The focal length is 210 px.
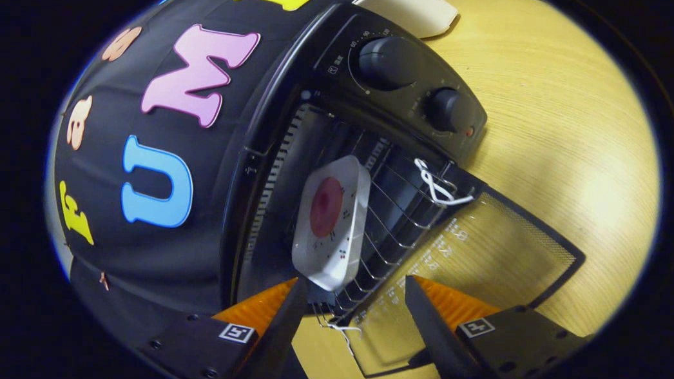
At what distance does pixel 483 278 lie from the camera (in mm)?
136

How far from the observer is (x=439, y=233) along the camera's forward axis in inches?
7.73

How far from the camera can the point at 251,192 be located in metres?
0.12

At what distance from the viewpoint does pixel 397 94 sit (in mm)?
111

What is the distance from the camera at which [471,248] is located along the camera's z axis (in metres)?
0.16

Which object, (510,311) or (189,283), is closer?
(510,311)

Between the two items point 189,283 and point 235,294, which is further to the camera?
point 189,283

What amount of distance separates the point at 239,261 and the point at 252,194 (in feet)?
0.21

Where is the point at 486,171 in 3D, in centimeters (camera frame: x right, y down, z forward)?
(14.3, -2.2, 16.6)

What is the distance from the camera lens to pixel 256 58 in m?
0.48

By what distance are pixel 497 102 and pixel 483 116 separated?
0.06 metres

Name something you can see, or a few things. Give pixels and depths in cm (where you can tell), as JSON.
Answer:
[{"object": "light wooden table", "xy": [556, 121]}, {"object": "black toaster oven", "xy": [330, 44], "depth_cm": 8.5}, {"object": "wire rack", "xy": [404, 213]}, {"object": "white square plate", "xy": [350, 244], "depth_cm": 17.8}]

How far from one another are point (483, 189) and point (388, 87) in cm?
10.4

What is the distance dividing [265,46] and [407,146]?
0.64 m

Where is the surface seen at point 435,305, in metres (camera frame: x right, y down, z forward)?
(0.053, 0.073, 0.090)

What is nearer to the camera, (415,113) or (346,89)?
(346,89)

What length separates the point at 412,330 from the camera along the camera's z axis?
176 millimetres

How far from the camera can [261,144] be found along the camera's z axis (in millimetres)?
105
